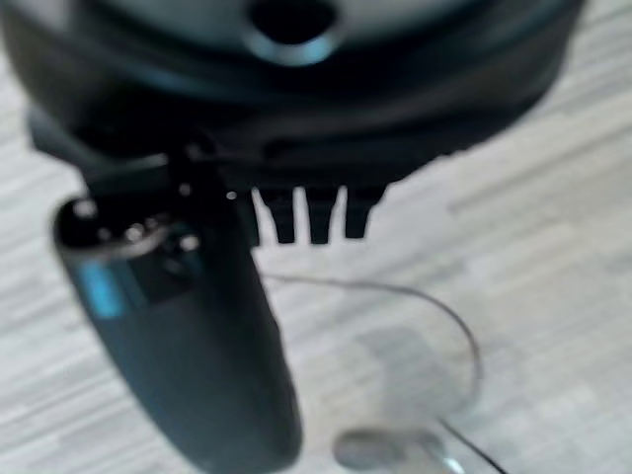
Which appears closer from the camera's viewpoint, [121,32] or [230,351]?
[121,32]

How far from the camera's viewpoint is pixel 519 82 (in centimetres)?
5.3

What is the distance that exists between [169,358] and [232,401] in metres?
0.020

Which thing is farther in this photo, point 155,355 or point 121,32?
point 155,355

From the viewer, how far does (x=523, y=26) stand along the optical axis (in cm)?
4.1

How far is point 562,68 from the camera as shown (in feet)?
1.829

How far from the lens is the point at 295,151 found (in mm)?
61

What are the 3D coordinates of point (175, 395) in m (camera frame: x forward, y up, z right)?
(0.068, -0.034, -0.032)

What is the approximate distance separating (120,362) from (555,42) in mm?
101

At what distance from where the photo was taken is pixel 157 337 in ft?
0.201

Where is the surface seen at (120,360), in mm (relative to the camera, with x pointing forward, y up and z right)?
(63, -24, -41)

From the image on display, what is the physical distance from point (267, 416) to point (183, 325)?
3.7 cm

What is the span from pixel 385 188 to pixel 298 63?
0.074 metres

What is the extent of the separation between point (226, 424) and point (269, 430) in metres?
0.013

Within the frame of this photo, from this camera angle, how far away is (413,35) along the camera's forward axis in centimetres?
4.3

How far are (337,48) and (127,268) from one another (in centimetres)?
5.2

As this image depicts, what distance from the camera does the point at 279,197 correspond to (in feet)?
0.380

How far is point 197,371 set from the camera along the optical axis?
0.067 m

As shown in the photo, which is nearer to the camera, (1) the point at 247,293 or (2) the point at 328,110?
(2) the point at 328,110

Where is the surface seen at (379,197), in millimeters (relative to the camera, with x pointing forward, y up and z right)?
(118, 19, 25)

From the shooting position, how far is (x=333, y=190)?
0.112m
